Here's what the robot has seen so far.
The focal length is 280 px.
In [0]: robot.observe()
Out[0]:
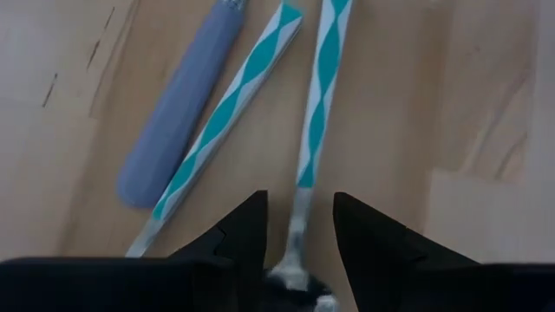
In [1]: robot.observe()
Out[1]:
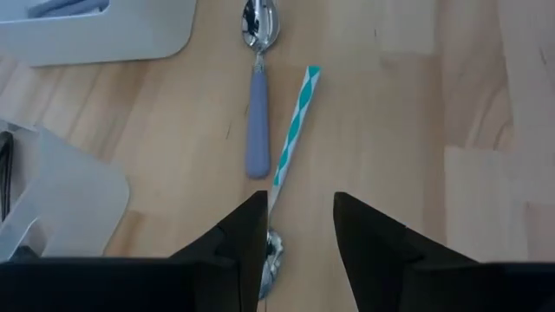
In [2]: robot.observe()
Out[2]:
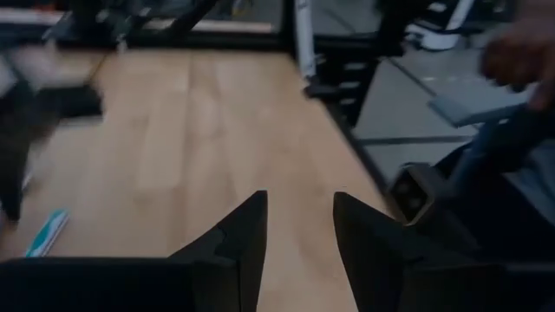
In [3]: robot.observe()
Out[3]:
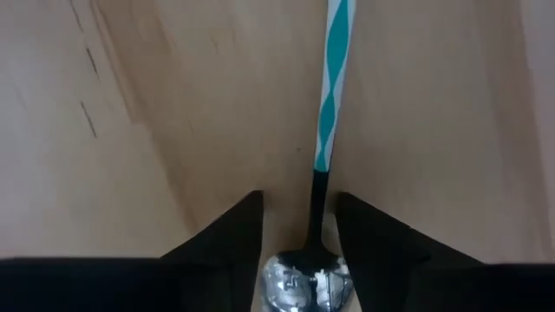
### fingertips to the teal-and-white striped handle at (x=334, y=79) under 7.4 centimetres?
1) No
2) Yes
2

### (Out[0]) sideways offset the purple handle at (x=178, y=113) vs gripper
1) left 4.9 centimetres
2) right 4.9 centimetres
1

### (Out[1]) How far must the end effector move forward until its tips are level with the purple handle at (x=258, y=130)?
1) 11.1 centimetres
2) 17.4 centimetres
1

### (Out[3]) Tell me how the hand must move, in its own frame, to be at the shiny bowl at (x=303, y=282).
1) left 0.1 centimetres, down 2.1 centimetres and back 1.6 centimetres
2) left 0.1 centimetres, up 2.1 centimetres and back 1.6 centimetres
1

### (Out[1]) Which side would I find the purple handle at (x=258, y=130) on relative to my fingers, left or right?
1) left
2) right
1

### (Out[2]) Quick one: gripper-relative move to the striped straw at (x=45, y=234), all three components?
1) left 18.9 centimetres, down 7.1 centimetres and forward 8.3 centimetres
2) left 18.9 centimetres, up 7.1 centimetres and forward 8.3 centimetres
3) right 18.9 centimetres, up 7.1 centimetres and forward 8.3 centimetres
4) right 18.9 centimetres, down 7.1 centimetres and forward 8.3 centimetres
1

